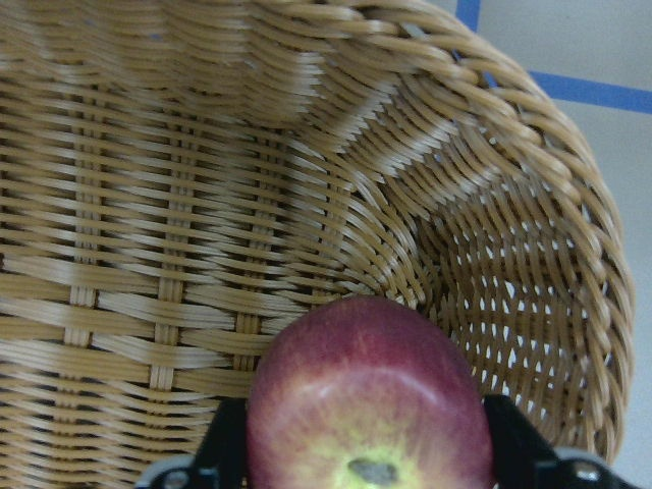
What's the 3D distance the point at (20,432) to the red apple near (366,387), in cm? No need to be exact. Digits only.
14
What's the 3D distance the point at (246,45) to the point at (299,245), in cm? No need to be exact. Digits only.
8
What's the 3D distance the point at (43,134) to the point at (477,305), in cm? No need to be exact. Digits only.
18
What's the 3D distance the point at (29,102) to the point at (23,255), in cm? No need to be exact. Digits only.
5
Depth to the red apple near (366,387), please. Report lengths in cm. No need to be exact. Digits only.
13
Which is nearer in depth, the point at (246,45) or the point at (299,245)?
point at (246,45)
